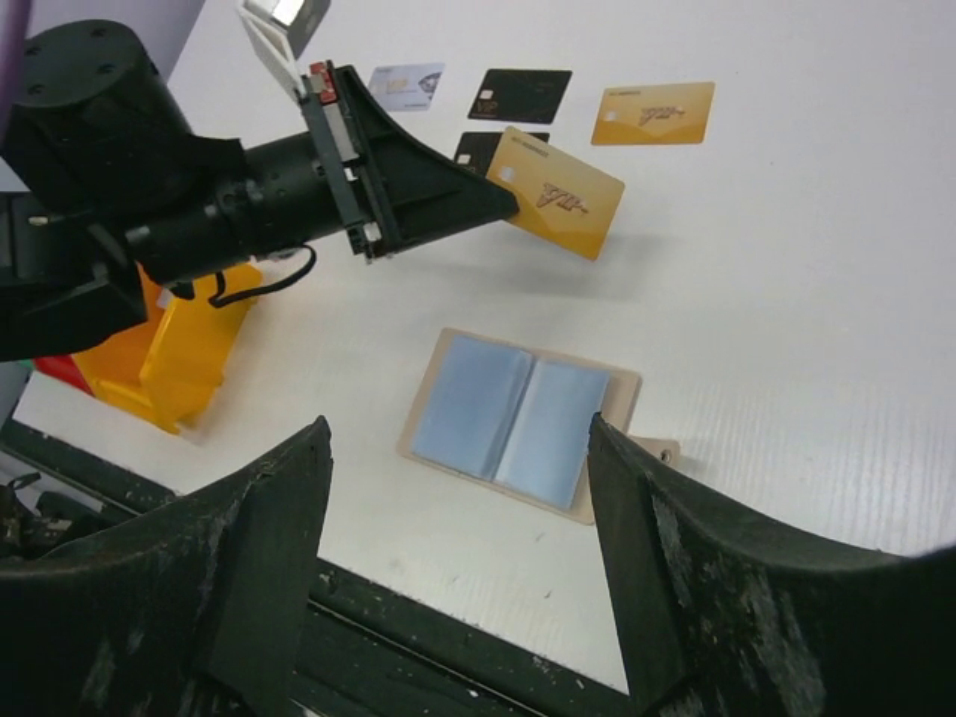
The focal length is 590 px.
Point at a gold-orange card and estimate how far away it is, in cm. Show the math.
Location: (569, 200)
Edges: (490, 165), (612, 222)
Span in the image = √((612 - 490)² + (222 - 165)²) = 135 px
True span ≈ 8.2 cm
Distance = focal length · true span / span in the image = 590 · 8.2 / 135 = 35.8 cm
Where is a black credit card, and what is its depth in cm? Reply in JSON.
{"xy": [475, 150], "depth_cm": 51.0}
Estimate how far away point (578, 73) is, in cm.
49.1
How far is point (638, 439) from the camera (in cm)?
36.9
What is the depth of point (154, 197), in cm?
26.9
